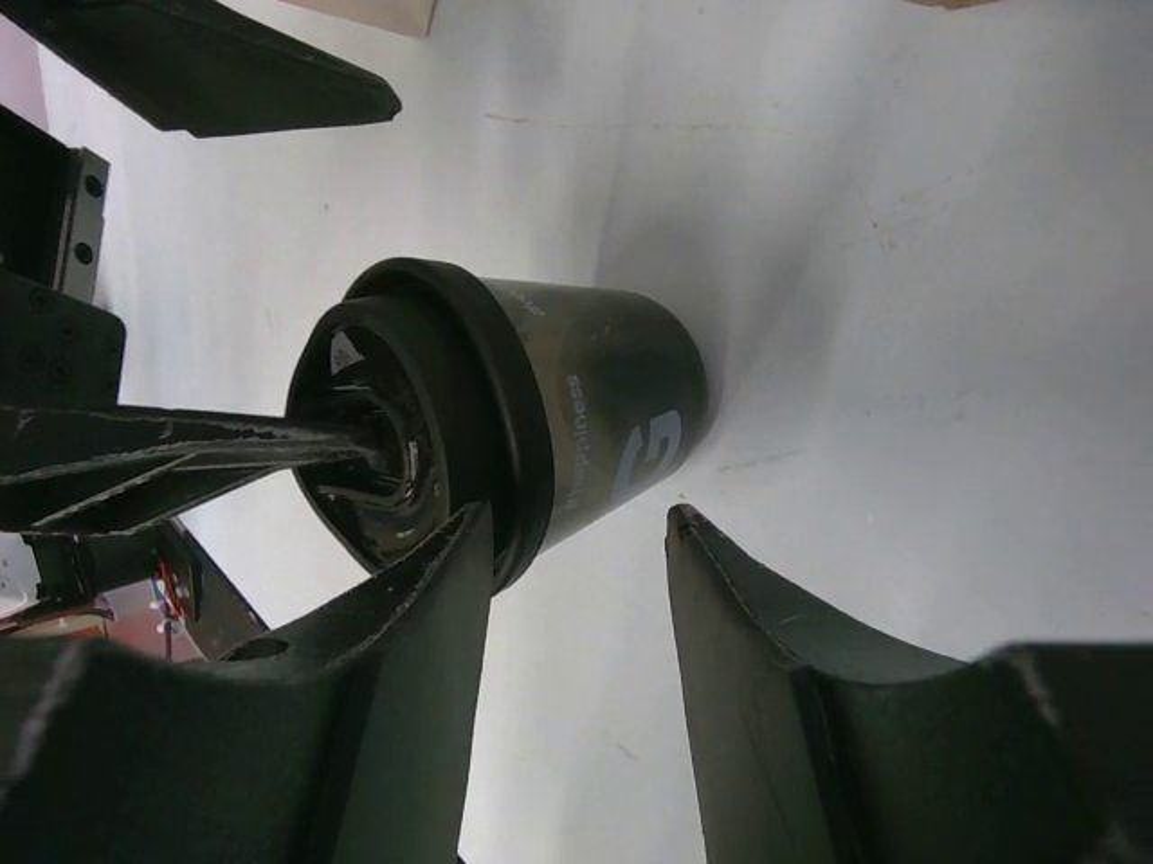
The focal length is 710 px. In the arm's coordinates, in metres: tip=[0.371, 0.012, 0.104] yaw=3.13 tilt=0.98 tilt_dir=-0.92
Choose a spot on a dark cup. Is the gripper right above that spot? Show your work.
Dark cup: pixel (537, 400)
Going straight down, the gripper lands at: (783, 450)
Gap right in the picture ≈ -0.015 m
Gap up in the picture ≈ 0.023 m
Picture right, in the arm's axes = (cos(yaw), sin(yaw)) = (cos(3.13), sin(3.13)) = (-1.000, 0.012)
Picture up, in the arm's axes = (-sin(yaw), cos(yaw)) = (-0.012, -1.000)
Move = gap right × picture right + gap up × picture up = -0.015 × (-1.000, 0.012) + 0.023 × (-0.012, -1.000) = (0.015, -0.023) m
Goal = tip + move = (0.371, 0.012) + (0.015, -0.023) = (0.386, -0.011) m
Length of the move = √(0.015² + (-0.023)²) = 0.027 m
Lined up (within 0.02 m)? 0.027 ≥ 0.02, so no
